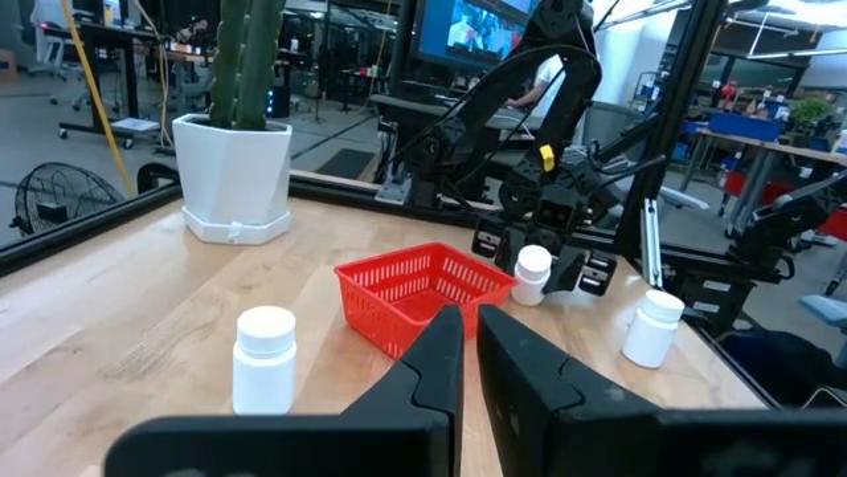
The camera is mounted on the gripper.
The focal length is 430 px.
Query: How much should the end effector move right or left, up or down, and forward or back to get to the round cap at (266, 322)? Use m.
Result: 0.115 m left, 0.088 m down, 0.147 m forward
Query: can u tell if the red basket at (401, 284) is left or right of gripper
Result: left
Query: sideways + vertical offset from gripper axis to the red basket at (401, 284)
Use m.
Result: 0.039 m left, 0.146 m down
